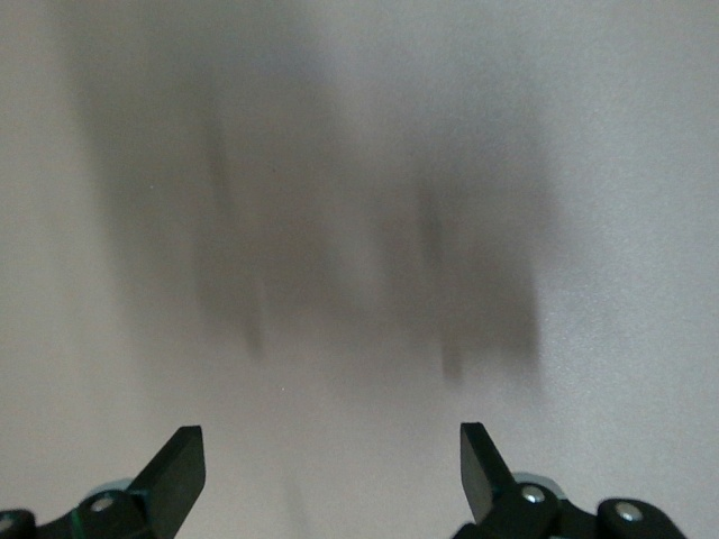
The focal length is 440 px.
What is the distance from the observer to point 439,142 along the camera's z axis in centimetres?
17.5

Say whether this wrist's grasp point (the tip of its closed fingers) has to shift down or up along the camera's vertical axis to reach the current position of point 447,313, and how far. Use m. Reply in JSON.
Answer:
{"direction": "up", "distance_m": 0.042}

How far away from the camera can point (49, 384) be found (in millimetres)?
247

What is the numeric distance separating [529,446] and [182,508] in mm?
134

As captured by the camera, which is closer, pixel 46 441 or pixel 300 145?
pixel 300 145

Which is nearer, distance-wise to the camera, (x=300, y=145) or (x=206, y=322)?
(x=300, y=145)

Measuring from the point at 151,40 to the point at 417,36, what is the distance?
0.127 m

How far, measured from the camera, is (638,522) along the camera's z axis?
3.61 inches

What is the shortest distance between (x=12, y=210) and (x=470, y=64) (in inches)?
9.86

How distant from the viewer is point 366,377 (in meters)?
0.196

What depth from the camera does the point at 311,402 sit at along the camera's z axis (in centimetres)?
20.4

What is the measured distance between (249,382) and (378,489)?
79mm

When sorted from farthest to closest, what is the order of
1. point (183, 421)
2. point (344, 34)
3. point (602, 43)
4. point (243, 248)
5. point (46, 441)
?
point (46, 441) > point (183, 421) > point (243, 248) > point (344, 34) > point (602, 43)

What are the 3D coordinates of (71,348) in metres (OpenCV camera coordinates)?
(-0.162, 0.043, 0.240)

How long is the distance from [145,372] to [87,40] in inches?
6.68

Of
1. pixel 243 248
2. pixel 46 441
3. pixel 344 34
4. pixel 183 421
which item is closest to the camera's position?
pixel 344 34

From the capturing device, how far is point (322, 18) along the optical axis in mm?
182

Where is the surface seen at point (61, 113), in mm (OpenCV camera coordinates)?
(-156, -82, 223)

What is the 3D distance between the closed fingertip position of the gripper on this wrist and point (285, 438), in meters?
0.058

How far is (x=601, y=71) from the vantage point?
0.157m

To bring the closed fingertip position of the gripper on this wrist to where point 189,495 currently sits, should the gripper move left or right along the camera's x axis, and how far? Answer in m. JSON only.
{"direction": "left", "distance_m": 0.044}

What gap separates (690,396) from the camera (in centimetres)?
16.3

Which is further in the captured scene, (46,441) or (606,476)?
(46,441)

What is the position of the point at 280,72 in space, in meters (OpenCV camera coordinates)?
(-0.036, -0.087, 0.190)

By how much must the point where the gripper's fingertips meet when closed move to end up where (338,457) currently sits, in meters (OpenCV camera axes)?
(0.000, 0.028, 0.040)

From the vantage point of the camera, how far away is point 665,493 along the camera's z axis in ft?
0.555

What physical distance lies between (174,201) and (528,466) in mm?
201
